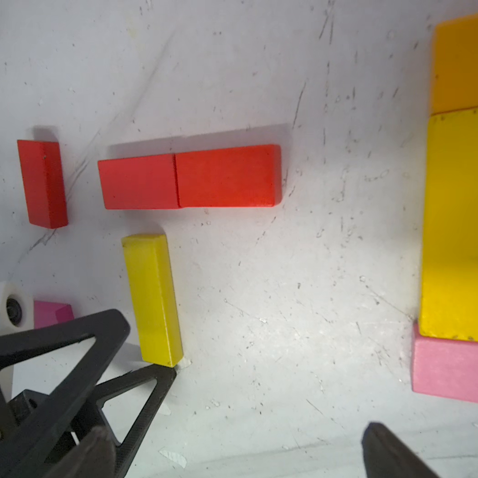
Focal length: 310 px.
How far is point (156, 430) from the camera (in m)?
0.275
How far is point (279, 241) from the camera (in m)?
0.178
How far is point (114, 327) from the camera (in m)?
0.151
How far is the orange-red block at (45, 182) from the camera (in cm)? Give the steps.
Actual size ≈ 3.1 cm
Edges: (23, 185), (63, 181)
Size in the image = sqrt((63 - 23)^2 + (185 - 181)^2) = 40 px
Distance = focal length * actual size / size in the image = 310 * 3.1 / 40 = 24.0 cm
